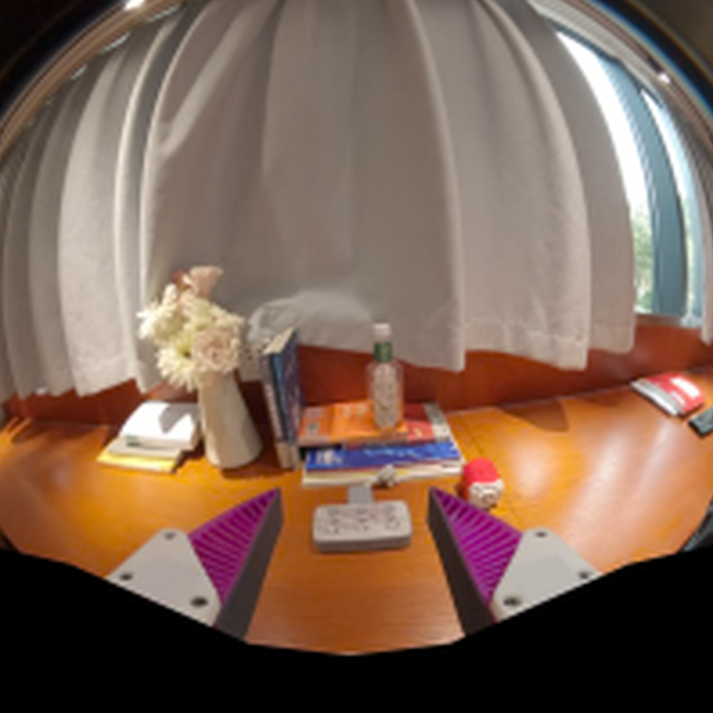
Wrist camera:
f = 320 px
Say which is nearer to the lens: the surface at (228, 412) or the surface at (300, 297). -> the surface at (228, 412)
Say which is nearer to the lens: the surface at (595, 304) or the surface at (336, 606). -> the surface at (336, 606)
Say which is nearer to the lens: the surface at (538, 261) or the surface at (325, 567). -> the surface at (325, 567)
